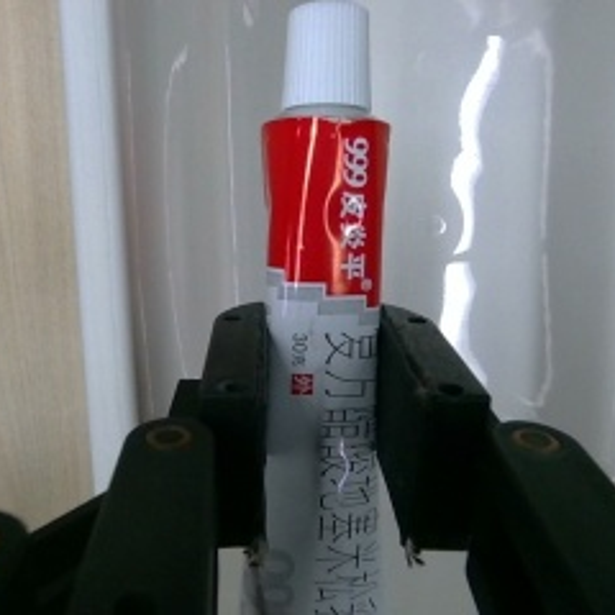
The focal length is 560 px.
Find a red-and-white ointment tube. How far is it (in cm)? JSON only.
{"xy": [313, 575], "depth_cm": 9.2}
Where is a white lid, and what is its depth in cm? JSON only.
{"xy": [326, 85], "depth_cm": 8.9}
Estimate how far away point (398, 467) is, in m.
0.083
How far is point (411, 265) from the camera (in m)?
0.211
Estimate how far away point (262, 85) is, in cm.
20.3
